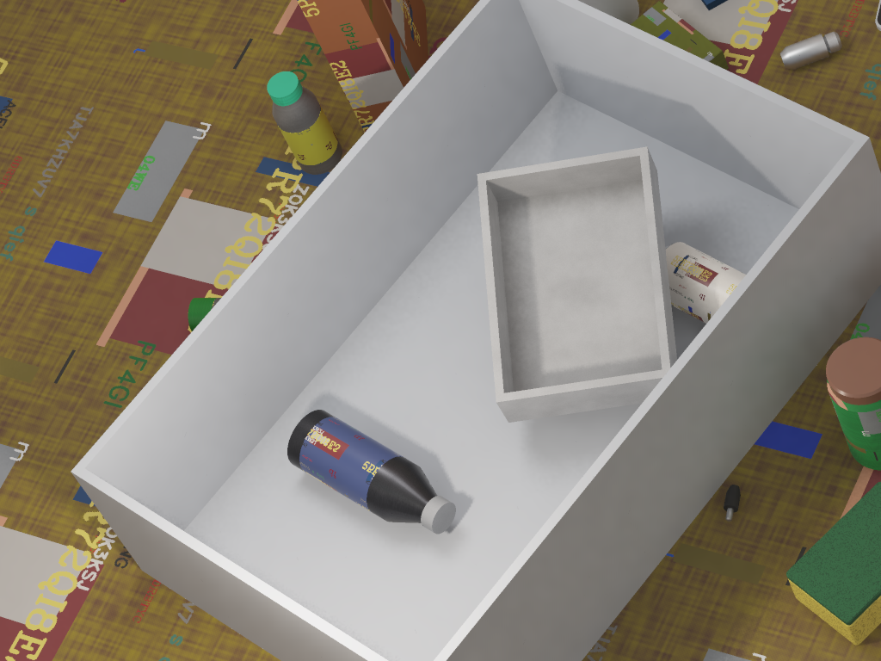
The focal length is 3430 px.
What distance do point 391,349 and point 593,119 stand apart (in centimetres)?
29.0

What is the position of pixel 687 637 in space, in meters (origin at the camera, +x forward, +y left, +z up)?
(2.815, -0.203, -0.252)

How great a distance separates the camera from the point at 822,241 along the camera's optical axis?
9.321ft

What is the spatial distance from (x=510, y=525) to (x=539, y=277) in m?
0.222

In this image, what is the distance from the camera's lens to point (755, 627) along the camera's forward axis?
2.801 m

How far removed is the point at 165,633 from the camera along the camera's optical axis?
9.730ft

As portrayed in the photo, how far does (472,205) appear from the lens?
3124mm

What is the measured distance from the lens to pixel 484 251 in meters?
2.947

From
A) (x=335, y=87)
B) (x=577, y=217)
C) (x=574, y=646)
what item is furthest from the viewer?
(x=335, y=87)

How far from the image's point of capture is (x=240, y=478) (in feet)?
9.941

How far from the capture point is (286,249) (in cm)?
295.8

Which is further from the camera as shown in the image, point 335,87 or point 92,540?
point 335,87

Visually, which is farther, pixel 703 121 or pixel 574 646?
pixel 703 121

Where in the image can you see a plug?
(810, 50)

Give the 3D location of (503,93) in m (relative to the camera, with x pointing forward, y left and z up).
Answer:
(3.106, -0.057, 0.215)

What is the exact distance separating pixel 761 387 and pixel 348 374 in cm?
40.0

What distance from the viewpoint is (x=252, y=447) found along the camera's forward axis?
304.2 centimetres

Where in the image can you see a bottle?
(304, 124)

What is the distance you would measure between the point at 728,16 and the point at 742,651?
26.15 inches
